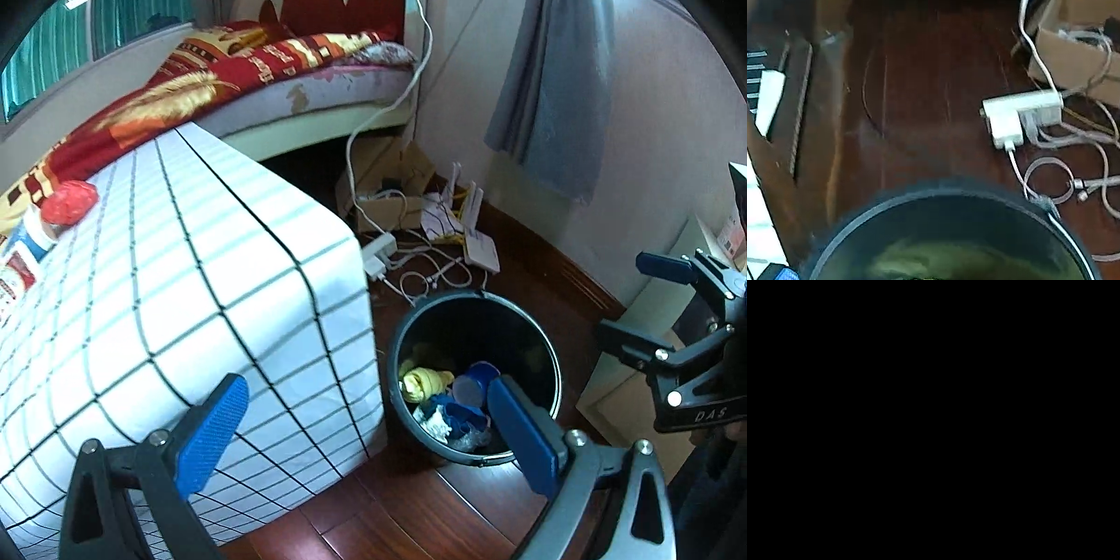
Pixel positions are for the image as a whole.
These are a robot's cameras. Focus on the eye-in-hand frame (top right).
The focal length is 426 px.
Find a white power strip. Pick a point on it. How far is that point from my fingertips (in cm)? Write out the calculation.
Where the fingertips would meet: pixel (980, 262), depth ~ 12.9 cm
White power strip: pixel (1021, 111), depth ~ 71.0 cm
Forward = object depth - fingertip depth = 71.0 - 12.9 = 58.1 cm
Right of the fingertips ~ 7.2 cm
Down from the fingertips ~ -9.3 cm
Total distance = sqrt(forward**2 + right**2 + down**2) = sqrt(58.1**2 + 7.2**2 + (-9.3)**2) = 59.3 cm
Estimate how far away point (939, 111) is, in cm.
77.1
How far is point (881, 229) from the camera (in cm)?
37.0
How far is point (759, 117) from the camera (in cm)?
60.9
